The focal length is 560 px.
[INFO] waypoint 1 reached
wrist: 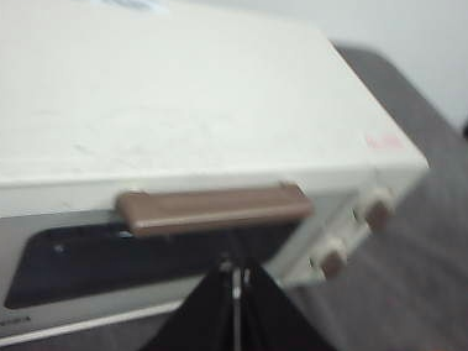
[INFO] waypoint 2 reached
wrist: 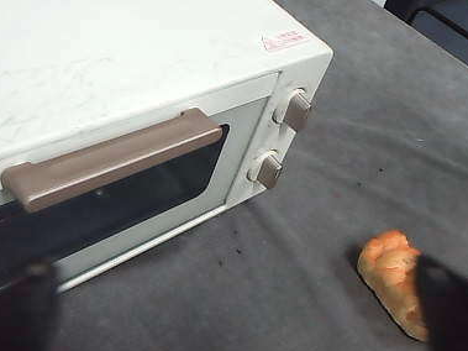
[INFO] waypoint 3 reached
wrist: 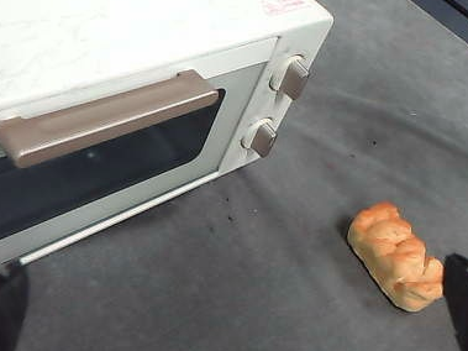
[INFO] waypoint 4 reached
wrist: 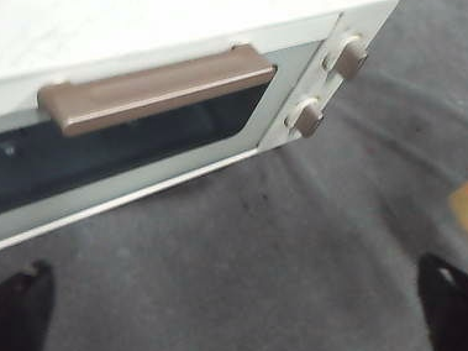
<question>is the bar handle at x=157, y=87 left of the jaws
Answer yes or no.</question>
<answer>Yes</answer>
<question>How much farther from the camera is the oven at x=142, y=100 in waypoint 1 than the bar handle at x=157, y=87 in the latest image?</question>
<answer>2.9 inches</answer>
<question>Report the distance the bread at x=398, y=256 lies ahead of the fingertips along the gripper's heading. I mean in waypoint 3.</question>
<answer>13.3 inches</answer>
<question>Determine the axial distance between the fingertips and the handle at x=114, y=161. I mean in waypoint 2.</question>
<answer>7.5 inches</answer>
